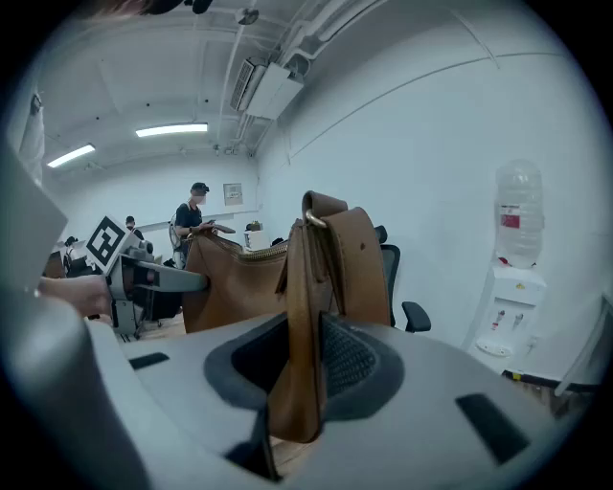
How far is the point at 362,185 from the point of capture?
1.218 metres

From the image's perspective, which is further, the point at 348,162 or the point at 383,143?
the point at 348,162

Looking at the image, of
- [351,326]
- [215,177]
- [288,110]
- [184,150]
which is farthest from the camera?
[215,177]

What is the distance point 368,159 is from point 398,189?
0.394m

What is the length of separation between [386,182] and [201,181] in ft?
12.526

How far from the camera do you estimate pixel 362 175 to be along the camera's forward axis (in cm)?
119.8

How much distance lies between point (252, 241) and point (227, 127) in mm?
2501

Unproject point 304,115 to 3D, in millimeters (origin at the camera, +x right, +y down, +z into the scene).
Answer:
(-35, -1827, 1653)

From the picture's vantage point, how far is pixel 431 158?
2.306ft

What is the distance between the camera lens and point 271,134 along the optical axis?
2486 millimetres

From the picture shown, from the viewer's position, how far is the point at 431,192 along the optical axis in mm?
766

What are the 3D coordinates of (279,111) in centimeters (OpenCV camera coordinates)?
(-41.9, -202.7, 173.4)

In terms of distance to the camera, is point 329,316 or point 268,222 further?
point 268,222

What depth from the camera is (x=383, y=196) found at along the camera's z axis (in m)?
1.074

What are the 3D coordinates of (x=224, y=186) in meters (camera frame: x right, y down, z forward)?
(-2.060, -1.450, 3.210)

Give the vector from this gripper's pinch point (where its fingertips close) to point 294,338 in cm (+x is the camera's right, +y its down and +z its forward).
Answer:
(-0.2, 1.6, -1.3)

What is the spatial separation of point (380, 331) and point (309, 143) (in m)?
2.131

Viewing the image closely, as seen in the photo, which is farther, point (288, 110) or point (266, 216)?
point (266, 216)

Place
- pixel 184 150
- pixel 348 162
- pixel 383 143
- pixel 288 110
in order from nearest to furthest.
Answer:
pixel 383 143 < pixel 348 162 < pixel 288 110 < pixel 184 150

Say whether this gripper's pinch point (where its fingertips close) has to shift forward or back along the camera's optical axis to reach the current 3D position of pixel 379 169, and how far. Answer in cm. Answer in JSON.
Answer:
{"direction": "forward", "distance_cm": 94.2}

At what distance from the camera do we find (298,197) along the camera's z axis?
2127 mm

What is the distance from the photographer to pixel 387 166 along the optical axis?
0.986 metres

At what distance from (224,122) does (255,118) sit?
1.965 ft

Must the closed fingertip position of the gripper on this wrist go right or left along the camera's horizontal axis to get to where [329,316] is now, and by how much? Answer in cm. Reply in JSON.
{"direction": "right", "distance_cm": 2.4}

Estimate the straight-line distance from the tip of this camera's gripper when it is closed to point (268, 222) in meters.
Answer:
3.380

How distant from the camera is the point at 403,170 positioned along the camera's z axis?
2.920 ft

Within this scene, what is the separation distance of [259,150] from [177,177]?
2.085 metres
